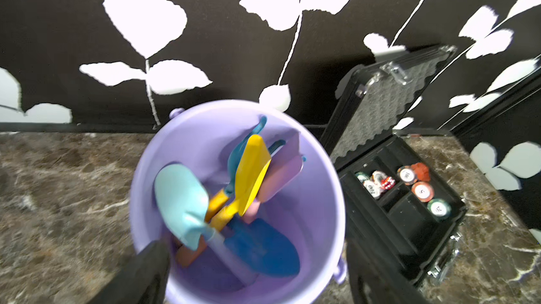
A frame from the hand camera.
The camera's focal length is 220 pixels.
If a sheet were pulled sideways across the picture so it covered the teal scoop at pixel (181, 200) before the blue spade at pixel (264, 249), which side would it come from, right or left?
Left.
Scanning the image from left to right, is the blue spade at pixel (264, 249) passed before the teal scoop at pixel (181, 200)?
No.
